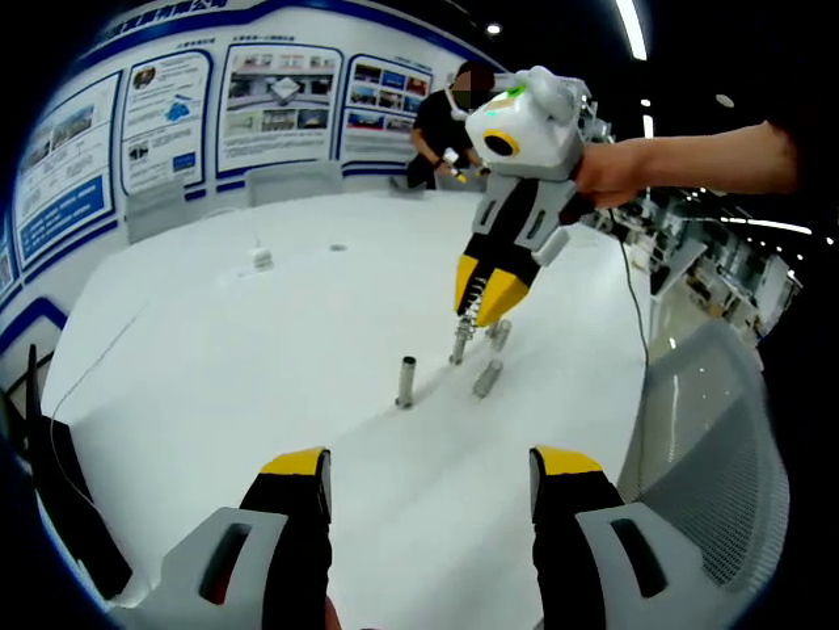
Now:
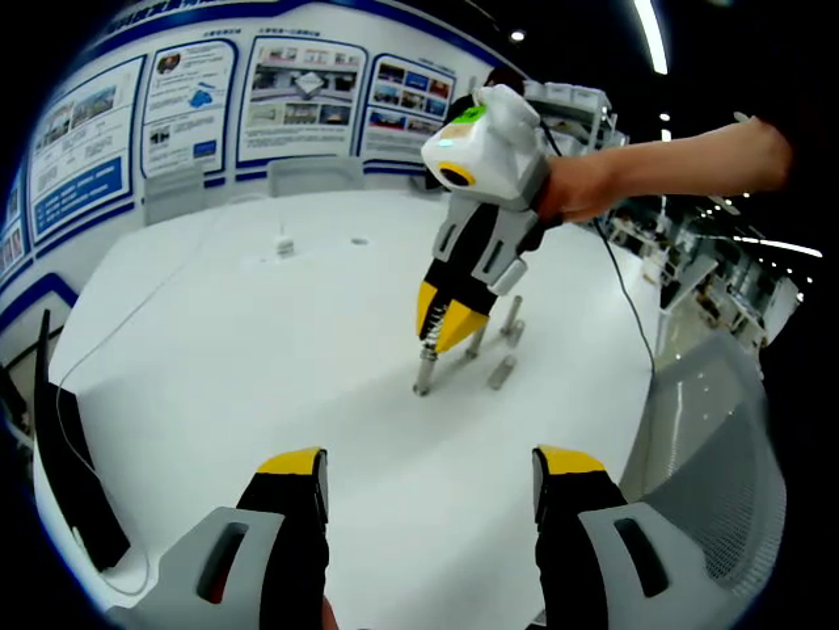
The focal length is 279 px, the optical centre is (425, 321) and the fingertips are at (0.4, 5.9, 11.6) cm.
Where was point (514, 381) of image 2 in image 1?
[502, 385]
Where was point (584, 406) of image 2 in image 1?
[577, 406]
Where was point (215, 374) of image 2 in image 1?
[200, 396]
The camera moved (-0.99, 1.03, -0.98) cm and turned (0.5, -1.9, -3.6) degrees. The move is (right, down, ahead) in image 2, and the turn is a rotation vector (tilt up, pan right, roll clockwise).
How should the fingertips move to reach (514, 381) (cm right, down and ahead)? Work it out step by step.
Same point in image 1: (502, 385)
Lens distortion: small
Corrected for the turn = (502, 385) rotated by (-0.5, 1.9, 3.6) degrees = (508, 393)
Parallax in y = 393 - 381 = 12 px
Pixels from centre = 393 - 321 = 72 px
Depth = (focal length × move down - pixels from centre × move ahead) / parallax = (279 × 1.03 - 72 × (-0.98)) / 12 = (287.37 - (-70.56)) / 12 = 357.93 / 12 = 29.8 cm
Right of the camera ≈ 10.0 cm
Down from the camera ≈ 6.8 cm
From the fingertips = (right, down, depth) - fingertips = (10.0, 6.8, 29.8) - (0.4, 5.9, 11.6) = (9.6, 0.9, 18.2) cm
Would the fingertips close on that exact spot? no
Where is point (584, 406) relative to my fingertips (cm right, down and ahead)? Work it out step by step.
Same point in image 1: (577, 406)
Lens distortion: noticeable, but triangulation still works here
Corrected for the turn = (577, 406) rotated by (-0.5, 1.9, 3.6) degrees = (584, 420)
Parallax in y = 420 - 406 = 14 px
Pixels from centre = 420 - 321 = 99 px
Depth = (focal length × move down - pixels from centre × move ahead) / parallax = (279 × 1.03 - 99 × (-0.98)) / 14 = (287.37 - (-97.02)) / 14 = 384.39 / 14 = 27.5 cm
Right of the camera ≈ 18.4 cm
Down from the camera ≈ 9.7 cm
From the fingertips = (right, down, depth) - fingertips = (18.4, 9.7, 27.5) - (0.4, 5.9, 11.6) = (18.0, 3.8, 15.9) cm
Would the fingertips close on that exact spot? no
